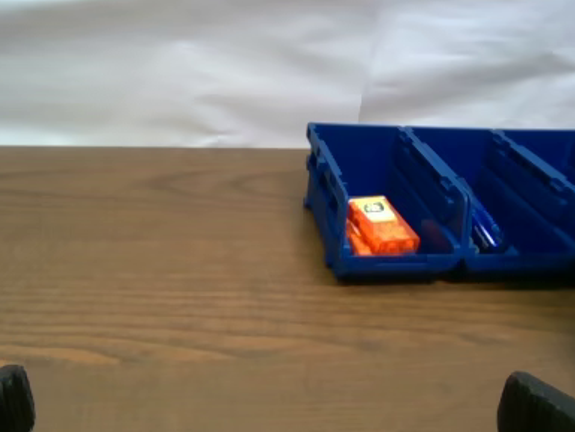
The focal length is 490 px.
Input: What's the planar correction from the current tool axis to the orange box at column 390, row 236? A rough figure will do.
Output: right by 9 cm, down by 11 cm
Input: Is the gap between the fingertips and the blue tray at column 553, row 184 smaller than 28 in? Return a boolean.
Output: true
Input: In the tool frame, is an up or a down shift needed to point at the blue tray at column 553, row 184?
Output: down
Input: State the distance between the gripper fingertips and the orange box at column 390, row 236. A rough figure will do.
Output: 31 cm
